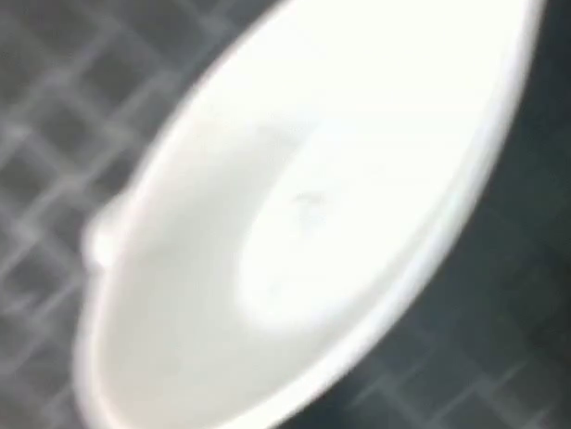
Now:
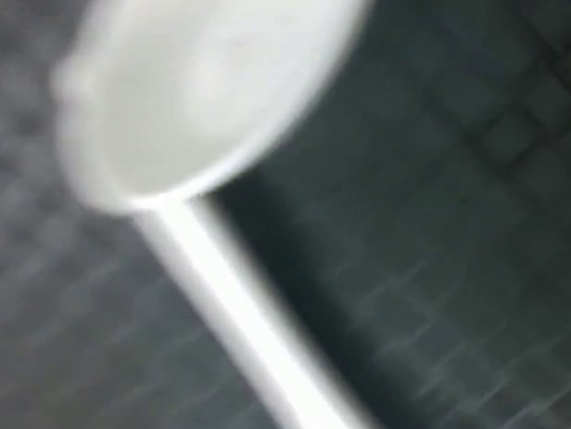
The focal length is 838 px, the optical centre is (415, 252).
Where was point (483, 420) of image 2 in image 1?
out of view
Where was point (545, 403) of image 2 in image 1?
out of view
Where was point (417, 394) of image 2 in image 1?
out of view
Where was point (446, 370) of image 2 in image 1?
out of view
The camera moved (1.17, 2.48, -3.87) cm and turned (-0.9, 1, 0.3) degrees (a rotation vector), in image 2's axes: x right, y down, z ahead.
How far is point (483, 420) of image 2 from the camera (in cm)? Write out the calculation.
In image 1: out of view, so can't triangulate
Depth by eye ~ 17.6 cm
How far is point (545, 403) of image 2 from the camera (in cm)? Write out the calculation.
In image 1: out of view, so can't triangulate
Depth by eye ~ 17.4 cm
